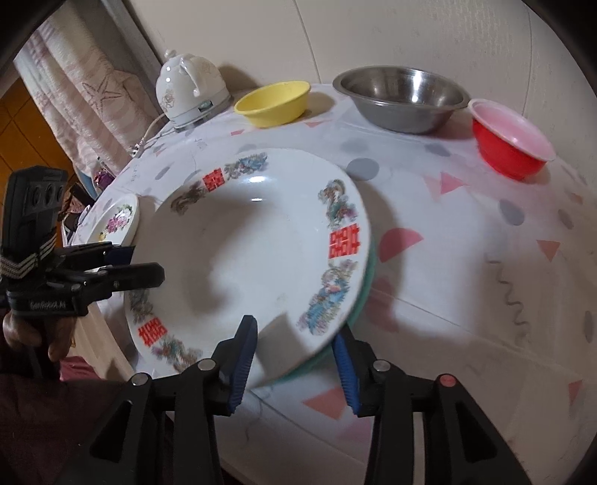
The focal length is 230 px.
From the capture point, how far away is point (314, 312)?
0.391ft

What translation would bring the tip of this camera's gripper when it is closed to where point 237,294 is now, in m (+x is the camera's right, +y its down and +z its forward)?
(-0.043, -0.011, 0.033)

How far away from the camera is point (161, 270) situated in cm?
15.1

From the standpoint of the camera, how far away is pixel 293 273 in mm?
153

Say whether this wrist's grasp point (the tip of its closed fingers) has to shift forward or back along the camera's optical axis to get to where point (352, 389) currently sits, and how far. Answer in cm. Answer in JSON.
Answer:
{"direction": "back", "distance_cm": 6.0}

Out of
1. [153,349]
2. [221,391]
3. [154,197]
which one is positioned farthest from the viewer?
[154,197]

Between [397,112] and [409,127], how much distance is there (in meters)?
0.027

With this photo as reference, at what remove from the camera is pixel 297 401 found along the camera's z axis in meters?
0.125

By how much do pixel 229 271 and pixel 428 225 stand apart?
0.526ft

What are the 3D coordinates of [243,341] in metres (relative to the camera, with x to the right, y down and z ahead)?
(-0.021, 0.034, 0.089)

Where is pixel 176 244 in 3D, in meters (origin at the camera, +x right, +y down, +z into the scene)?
(-0.111, -0.014, 0.195)

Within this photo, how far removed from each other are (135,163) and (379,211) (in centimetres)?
54.0

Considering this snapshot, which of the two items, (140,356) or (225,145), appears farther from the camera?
(225,145)

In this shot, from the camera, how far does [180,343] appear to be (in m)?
0.138

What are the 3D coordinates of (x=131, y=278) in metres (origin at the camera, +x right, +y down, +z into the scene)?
(-0.116, 0.013, 0.133)

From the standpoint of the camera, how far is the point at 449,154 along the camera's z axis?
187 millimetres

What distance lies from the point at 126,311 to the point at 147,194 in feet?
0.782

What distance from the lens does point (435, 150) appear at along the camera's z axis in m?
0.194

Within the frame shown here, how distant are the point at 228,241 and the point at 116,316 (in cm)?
16.6

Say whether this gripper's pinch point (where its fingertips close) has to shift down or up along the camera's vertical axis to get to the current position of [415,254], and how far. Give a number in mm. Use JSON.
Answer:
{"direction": "up", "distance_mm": 39}

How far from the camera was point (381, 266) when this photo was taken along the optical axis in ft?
0.505

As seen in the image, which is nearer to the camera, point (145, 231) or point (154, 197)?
point (145, 231)

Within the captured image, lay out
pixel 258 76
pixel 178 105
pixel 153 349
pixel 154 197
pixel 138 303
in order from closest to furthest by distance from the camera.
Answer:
pixel 153 349
pixel 138 303
pixel 154 197
pixel 178 105
pixel 258 76

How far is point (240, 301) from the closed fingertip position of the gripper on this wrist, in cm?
5.0

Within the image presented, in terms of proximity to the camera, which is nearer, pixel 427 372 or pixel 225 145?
pixel 427 372

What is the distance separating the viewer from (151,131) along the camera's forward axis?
1.772 ft

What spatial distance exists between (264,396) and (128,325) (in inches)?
4.54
